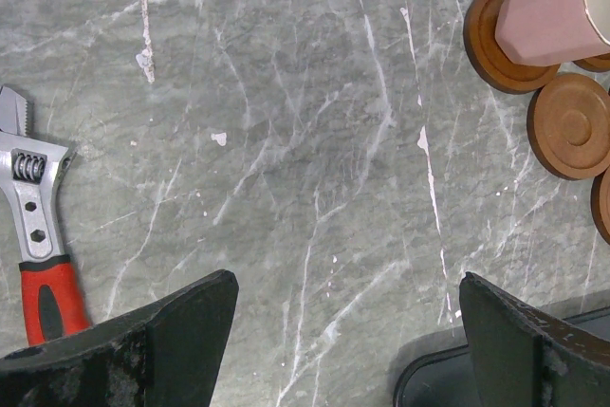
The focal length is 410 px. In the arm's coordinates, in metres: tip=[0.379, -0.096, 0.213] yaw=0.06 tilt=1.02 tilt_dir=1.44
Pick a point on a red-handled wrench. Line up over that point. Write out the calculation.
Red-handled wrench: at (32, 219)
Going straight down, the gripper lands at: (285, 274)
Gap right in the image ≈ -0.177 m
Gap up in the image ≈ 0.037 m
Image right, in the arm's axes = (cos(yaw), sin(yaw)) = (cos(0.06), sin(0.06)) = (0.998, 0.060)
Image up, in the arm's axes = (-sin(yaw), cos(yaw)) = (-0.060, 0.998)
Move = gap right · image right + gap up · image up = -0.177 · (0.998, 0.060) + 0.037 · (-0.060, 0.998) = (-0.179, 0.026) m
New position = tip + move = (0.379, -0.096) + (-0.179, 0.026) = (0.200, -0.070) m
Length of the move = √((-0.179)² + 0.026²) = 0.181 m
Lined up before the move (within 0.02 m)? 0.181 ≥ 0.02, so no
